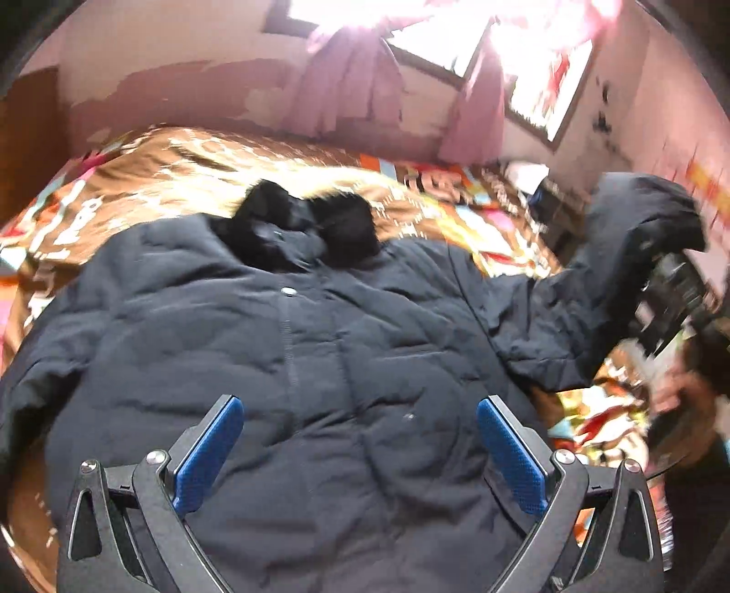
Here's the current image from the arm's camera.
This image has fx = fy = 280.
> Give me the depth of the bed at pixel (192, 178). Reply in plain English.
Around 41.4 centimeters.
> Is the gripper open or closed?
Open
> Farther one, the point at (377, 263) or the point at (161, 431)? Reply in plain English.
That's the point at (377, 263).
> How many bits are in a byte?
Eight bits
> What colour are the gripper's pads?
Blue
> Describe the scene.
A dark padded jacket is spread out on a bed with a colourful patterned cover, and one of its sleeves is raised on the right. Behind the bed are bright windows with pink curtains and a wall with patchy paint. Two gripper fingers with textured pads reach in from the bottom of the view.
